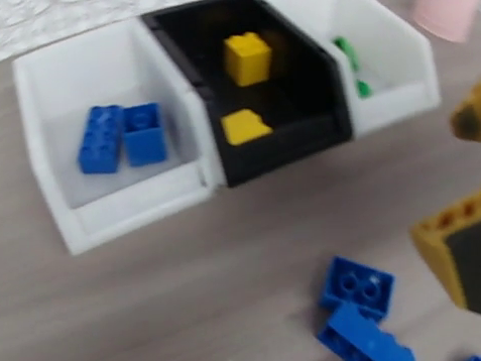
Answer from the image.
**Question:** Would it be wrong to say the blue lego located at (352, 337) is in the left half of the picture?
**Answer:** yes

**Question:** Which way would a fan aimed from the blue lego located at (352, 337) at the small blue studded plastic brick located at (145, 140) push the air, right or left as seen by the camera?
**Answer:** left

